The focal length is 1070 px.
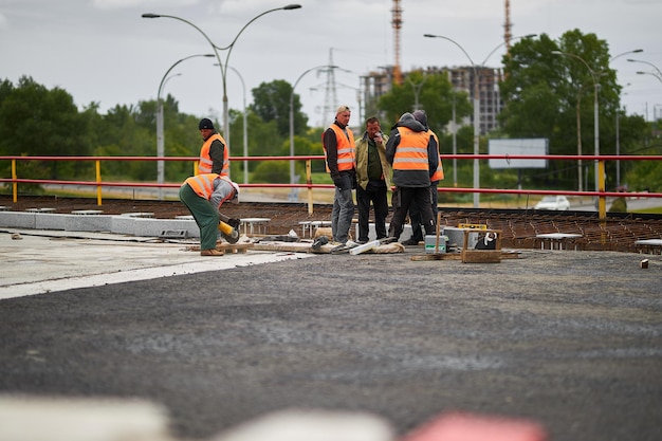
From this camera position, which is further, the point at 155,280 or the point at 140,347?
the point at 155,280

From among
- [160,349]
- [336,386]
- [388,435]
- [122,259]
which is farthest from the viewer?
[122,259]

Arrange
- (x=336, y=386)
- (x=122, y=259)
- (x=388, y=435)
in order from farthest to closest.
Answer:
(x=122, y=259)
(x=336, y=386)
(x=388, y=435)

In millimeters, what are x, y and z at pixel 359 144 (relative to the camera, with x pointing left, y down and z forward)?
(-386, -1050, 14805)

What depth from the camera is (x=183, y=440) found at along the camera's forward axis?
4.80 meters

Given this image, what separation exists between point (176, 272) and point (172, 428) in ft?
21.6

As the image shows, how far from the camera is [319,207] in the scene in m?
22.0

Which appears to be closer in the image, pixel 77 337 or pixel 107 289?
pixel 77 337

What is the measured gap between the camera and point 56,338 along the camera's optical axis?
7.20 m

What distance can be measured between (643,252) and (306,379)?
373 inches

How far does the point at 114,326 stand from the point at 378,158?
24.6ft

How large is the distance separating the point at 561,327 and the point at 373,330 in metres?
1.37

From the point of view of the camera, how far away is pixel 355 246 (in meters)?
14.0

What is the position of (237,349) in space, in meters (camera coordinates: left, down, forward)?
(0.60, 0.82, 6.86)

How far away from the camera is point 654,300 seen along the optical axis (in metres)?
9.27

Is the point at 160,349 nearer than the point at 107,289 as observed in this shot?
Yes

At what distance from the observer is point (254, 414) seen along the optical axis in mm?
5234

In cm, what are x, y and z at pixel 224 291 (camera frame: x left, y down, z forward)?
(97, 65, 978)

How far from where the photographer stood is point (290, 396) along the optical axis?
5.61 metres

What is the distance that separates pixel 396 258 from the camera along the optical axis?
13.2 metres

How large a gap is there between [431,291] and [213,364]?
12.4 ft

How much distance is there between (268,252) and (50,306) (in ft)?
19.0

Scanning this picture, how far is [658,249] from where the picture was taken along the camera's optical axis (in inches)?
583
